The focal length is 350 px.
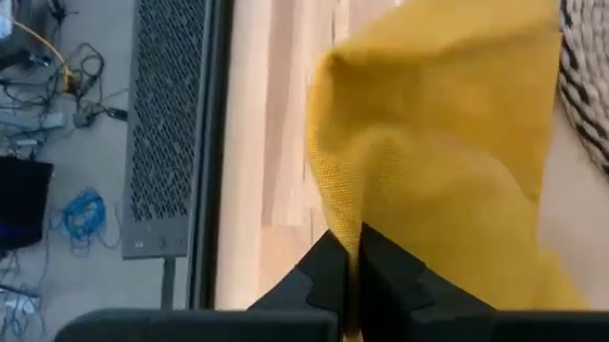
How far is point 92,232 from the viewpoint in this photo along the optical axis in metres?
1.75

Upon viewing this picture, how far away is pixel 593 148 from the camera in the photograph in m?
0.21

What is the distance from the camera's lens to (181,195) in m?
0.61

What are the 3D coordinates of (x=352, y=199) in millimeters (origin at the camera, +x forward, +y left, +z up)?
(86, -12, -7)

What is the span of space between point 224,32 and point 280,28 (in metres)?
0.07

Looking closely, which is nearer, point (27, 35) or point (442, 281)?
point (442, 281)

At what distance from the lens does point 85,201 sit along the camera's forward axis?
1801 mm

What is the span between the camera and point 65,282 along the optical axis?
1.81 metres

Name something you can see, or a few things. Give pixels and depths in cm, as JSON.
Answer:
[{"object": "napkin", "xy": [343, 213], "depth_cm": 8.5}]

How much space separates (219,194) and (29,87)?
256.6 centimetres

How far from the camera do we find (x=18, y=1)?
223.1 cm

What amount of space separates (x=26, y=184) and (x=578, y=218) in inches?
94.98

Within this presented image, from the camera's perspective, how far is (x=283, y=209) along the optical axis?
0.32 m

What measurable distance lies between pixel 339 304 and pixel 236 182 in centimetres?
30.2

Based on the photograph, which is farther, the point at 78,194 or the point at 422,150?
the point at 78,194

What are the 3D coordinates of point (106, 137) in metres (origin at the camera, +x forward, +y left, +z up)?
(1.794, 0.988, 0.168)

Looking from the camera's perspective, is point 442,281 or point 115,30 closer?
point 442,281

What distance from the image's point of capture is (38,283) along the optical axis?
1.94 metres
